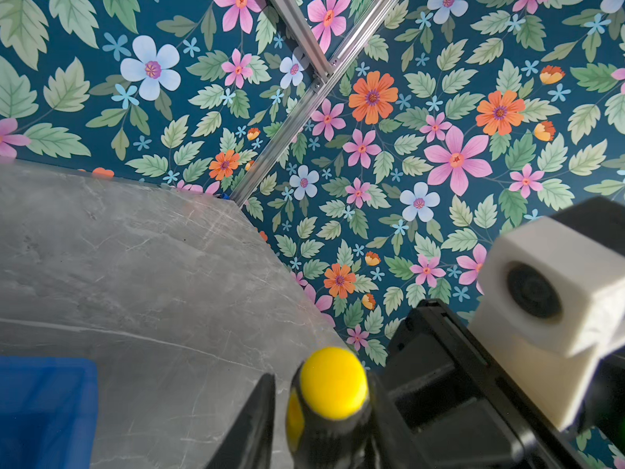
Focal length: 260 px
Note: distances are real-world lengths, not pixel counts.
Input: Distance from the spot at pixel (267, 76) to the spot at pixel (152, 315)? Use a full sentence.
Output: distance from the spot at pixel (152, 315) to the spot at pixel (267, 76) is roughly 0.489 meters
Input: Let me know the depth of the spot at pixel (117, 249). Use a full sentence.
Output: Seen from the camera, the spot at pixel (117, 249) lies at a depth of 0.368 meters.
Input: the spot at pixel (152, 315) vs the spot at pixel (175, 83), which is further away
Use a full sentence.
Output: Out of the spot at pixel (152, 315) and the spot at pixel (175, 83), the one further from the camera is the spot at pixel (175, 83).
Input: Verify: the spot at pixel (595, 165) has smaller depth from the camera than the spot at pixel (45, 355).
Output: nope
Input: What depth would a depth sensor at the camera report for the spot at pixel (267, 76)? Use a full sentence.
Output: Relative to the camera, the spot at pixel (267, 76) sits at a depth of 0.571 meters.
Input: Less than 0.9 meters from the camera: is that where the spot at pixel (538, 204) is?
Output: yep
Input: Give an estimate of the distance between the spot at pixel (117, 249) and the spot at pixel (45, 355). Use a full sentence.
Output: In the real scene, the spot at pixel (117, 249) and the spot at pixel (45, 355) are separated by 0.158 meters, point to point.
